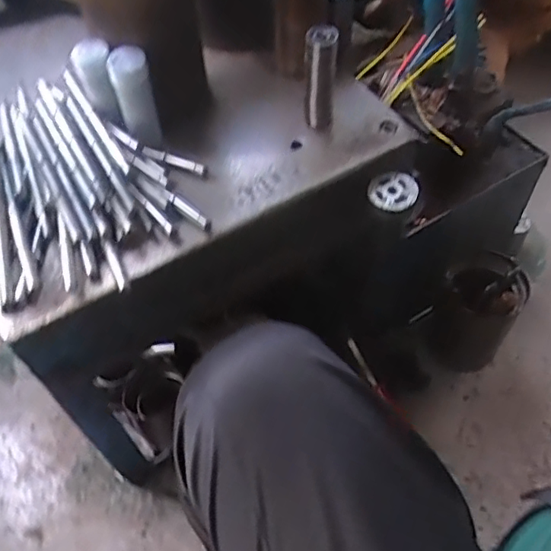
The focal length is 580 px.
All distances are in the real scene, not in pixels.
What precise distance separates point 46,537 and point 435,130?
0.776m

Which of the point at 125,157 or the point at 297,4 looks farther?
the point at 297,4

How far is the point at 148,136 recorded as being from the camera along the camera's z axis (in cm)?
60.5

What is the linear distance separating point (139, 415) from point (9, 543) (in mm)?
267

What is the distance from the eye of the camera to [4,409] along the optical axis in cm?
93.9

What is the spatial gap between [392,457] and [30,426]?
71.3cm

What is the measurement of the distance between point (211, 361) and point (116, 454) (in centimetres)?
36.8

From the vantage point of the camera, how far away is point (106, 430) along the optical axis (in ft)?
2.276

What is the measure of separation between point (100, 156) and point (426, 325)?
608 mm

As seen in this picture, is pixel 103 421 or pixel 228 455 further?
pixel 103 421

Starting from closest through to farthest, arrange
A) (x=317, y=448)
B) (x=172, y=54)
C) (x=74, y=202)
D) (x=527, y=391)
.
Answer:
1. (x=317, y=448)
2. (x=74, y=202)
3. (x=172, y=54)
4. (x=527, y=391)

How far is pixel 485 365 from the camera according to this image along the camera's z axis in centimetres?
94.6

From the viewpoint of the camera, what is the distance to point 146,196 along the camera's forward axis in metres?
0.571

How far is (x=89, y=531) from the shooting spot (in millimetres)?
825

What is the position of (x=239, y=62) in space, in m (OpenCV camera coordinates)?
(-0.046, -0.269, 0.731)

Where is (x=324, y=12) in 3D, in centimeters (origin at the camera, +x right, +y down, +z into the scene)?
(5.7, -30.5, 67.1)

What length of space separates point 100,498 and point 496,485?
0.576 meters

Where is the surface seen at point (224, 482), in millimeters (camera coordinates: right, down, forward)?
(-34, 141, 394)

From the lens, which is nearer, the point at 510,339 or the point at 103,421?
the point at 103,421

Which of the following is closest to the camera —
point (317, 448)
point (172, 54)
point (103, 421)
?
point (317, 448)

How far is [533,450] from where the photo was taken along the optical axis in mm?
860

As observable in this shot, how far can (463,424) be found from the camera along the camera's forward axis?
88.9 centimetres

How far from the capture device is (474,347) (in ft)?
3.149
